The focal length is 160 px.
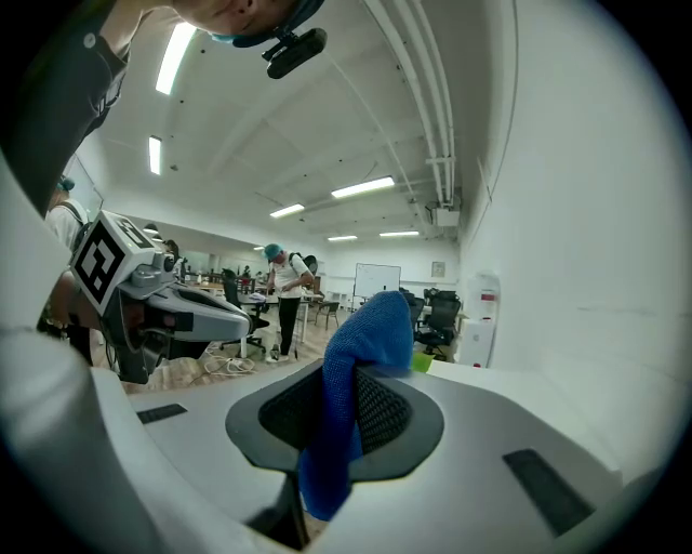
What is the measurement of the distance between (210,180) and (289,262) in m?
4.14

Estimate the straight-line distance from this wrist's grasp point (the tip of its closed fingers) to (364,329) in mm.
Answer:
32

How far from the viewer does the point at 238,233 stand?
4376mm

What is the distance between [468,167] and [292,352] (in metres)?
4.01

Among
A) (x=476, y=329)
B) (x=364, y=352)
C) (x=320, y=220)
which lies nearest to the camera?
(x=364, y=352)

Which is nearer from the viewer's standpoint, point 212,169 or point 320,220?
point 212,169

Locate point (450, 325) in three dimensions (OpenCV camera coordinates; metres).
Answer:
(1.578, 0.719, 2.145)

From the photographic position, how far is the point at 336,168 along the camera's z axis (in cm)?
314.8

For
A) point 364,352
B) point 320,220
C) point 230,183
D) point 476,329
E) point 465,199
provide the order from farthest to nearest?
point 320,220 > point 230,183 > point 465,199 > point 476,329 > point 364,352

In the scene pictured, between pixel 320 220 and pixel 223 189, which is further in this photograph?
pixel 320 220

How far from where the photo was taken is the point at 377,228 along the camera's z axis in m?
5.29

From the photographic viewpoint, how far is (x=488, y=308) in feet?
4.02

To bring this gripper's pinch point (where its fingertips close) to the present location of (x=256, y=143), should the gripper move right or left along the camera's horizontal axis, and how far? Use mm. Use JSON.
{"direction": "left", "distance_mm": 1730}

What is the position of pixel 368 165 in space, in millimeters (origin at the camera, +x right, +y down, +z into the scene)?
(487, -2259, 2934)

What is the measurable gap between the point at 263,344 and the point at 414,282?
4.73 meters

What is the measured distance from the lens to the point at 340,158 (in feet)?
9.39

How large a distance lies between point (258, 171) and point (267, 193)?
875mm

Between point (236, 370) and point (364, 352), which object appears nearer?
point (364, 352)

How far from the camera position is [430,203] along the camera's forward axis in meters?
3.21

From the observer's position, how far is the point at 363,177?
3.33 meters

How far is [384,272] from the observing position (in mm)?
4228

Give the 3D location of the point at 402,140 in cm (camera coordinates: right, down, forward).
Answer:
(97.5, -227.0, 218.2)

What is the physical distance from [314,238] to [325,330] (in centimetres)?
373.3

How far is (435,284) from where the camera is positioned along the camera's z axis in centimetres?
509.0

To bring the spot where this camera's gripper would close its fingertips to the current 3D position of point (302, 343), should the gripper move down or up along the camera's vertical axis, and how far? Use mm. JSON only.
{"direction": "down", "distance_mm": 1116}

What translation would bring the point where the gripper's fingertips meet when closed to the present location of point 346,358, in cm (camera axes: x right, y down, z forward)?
(0.8, -0.6, -1.7)

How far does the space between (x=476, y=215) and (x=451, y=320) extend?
5.634ft
